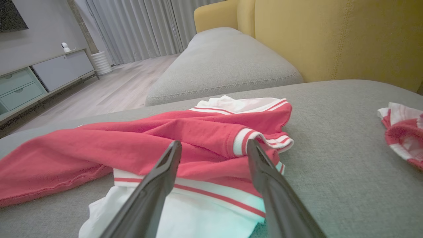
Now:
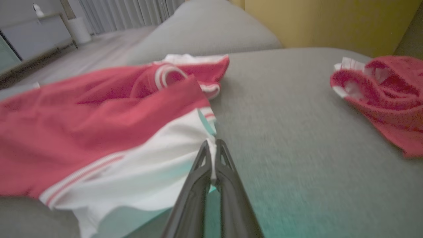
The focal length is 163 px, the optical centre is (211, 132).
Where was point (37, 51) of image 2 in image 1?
[63, 83]
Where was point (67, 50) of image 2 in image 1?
[89, 80]
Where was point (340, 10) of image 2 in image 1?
[364, 39]
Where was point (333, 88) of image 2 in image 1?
[391, 146]
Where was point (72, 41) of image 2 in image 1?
[95, 72]
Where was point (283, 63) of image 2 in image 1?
[315, 105]
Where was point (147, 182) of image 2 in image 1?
out of view
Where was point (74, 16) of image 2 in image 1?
[97, 51]
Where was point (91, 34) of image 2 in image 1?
[111, 65]
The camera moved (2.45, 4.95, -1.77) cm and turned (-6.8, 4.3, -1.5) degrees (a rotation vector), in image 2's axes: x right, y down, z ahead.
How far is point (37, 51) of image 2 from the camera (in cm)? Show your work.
In image 1: (63, 83)
Lens distortion: too large to triangulate
Estimated depth ≈ 179.6 cm
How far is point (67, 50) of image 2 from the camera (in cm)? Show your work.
In image 1: (89, 80)
Lens distortion: too large to triangulate
Estimated depth ≈ 240.5 cm
